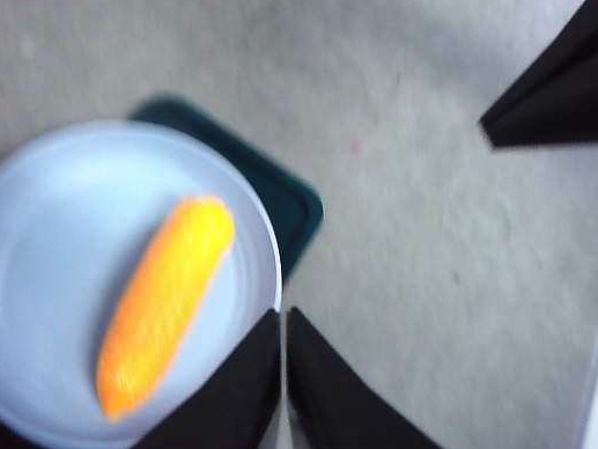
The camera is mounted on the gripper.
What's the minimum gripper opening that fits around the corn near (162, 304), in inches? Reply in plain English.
The corn near (162, 304) has a width of 1.8 inches.

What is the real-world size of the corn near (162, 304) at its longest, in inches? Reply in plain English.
The longest measurement of the corn near (162, 304) is around 6.1 inches.

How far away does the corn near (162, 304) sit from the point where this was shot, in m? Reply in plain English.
The range from the camera to the corn near (162, 304) is 0.325 meters.

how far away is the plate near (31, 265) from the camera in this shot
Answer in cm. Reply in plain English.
The estimated depth of the plate near (31, 265) from the camera is 34.5 centimeters.

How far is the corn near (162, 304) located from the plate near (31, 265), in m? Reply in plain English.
As the crow flies, the corn near (162, 304) to the plate near (31, 265) is 0.095 meters.

